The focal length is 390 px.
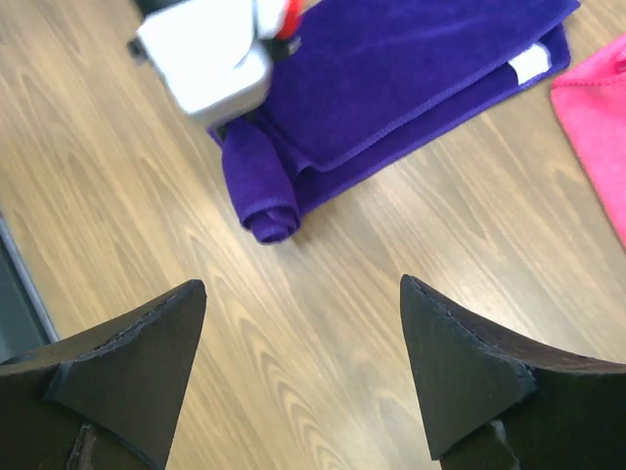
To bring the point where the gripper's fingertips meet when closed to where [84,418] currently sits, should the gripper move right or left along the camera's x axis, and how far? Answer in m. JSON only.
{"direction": "left", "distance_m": 0.038}

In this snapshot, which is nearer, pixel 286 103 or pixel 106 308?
pixel 286 103

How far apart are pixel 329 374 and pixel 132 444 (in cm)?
24.7

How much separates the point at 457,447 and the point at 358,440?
24.9 cm

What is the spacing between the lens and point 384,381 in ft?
1.017

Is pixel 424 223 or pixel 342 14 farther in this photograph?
pixel 342 14

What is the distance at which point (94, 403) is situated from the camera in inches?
2.96

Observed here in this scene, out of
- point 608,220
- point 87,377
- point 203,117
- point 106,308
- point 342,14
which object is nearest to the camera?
point 87,377

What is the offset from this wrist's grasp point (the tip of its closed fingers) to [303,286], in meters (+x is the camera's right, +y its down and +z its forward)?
(-0.004, 0.022, 0.183)

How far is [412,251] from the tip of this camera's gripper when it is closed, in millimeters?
183

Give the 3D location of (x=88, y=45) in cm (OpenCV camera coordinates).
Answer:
(-24.4, -20.7, 41.1)

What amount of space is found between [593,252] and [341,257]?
187mm

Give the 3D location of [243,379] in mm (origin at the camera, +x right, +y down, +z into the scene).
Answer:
(-64, 125, 340)

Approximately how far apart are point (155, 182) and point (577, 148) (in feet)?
1.193

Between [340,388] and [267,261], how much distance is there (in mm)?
123

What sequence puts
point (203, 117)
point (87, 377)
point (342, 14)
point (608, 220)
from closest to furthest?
point (87, 377)
point (203, 117)
point (608, 220)
point (342, 14)

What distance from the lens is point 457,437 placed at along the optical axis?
0.296ft

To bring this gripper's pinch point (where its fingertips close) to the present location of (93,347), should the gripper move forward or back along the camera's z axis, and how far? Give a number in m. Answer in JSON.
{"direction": "back", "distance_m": 0.066}

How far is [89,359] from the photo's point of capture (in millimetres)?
74

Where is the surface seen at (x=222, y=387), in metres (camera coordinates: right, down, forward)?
(-0.083, 0.134, 0.345)

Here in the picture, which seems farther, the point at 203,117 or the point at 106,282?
the point at 106,282

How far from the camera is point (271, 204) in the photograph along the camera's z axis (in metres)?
0.277

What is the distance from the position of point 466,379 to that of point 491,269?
234 millimetres

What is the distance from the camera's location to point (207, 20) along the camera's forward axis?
163 mm

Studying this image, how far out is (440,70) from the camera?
1.016 ft

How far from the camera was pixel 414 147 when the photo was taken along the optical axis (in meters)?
0.315

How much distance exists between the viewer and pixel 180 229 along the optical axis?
1.204ft
